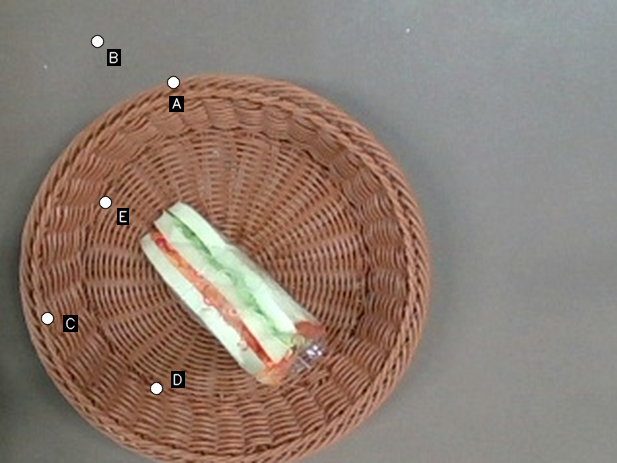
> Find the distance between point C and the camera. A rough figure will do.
535 mm
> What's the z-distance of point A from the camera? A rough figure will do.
507 mm
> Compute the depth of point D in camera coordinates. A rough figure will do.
584 mm
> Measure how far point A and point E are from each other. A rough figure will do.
112 mm
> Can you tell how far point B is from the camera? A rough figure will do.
553 mm
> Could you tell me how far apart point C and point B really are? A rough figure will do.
208 mm
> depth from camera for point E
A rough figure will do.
559 mm
